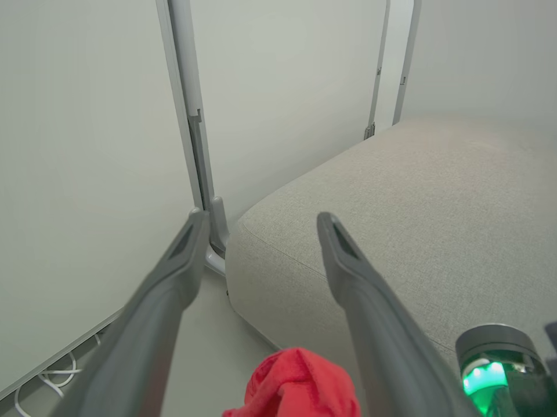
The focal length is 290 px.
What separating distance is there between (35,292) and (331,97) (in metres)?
1.101

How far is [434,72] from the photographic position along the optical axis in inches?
49.13

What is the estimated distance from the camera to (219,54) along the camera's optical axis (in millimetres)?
676

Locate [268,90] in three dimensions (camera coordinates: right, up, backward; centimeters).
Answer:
(-2.9, 36.4, -85.2)

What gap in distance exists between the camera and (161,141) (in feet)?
2.111

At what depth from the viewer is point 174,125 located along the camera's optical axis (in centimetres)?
65.7

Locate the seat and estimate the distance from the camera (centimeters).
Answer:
[423, 202], 54.9 centimeters

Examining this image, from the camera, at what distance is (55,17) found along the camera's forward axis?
0.419 m

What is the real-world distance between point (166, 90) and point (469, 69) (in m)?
1.225

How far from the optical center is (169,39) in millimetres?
580

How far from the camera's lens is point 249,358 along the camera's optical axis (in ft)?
2.214

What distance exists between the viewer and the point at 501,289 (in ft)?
1.253

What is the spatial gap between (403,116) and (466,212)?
107.4 centimetres

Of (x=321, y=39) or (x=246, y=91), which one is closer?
(x=246, y=91)

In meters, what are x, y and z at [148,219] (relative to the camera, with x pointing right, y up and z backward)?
(-0.319, -0.028, -0.688)

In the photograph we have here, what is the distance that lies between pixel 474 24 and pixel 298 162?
35.06 inches

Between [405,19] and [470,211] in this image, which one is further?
[405,19]

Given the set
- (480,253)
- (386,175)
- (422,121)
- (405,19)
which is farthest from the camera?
(405,19)
